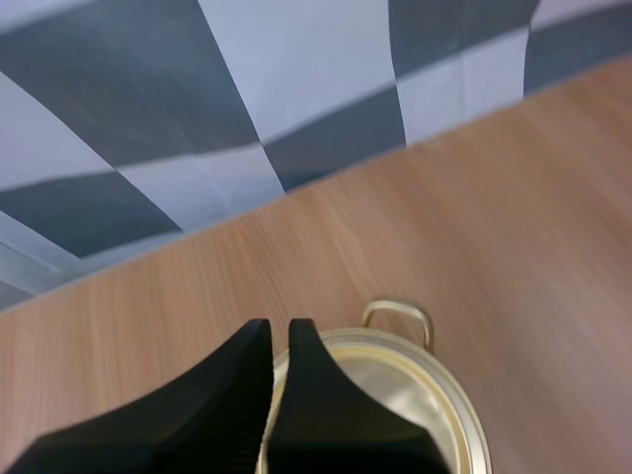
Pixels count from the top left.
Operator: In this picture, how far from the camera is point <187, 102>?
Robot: The depth of point <187, 102> is 13.9in.
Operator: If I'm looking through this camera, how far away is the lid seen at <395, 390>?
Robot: The range from the camera to the lid seen at <395, 390> is 11.0in.
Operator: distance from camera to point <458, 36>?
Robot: Point <458, 36> lies at roughly 15.2in from the camera.
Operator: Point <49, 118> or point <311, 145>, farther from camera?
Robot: Comparing how far point <49, 118> and point <311, 145> are from the camera, the farther is point <311, 145>.
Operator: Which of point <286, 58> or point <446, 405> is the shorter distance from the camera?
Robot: Of point <286, 58> and point <446, 405>, nearest the camera position is point <446, 405>.
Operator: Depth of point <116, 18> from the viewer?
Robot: Point <116, 18> appears at a camera distance of 11.3in.
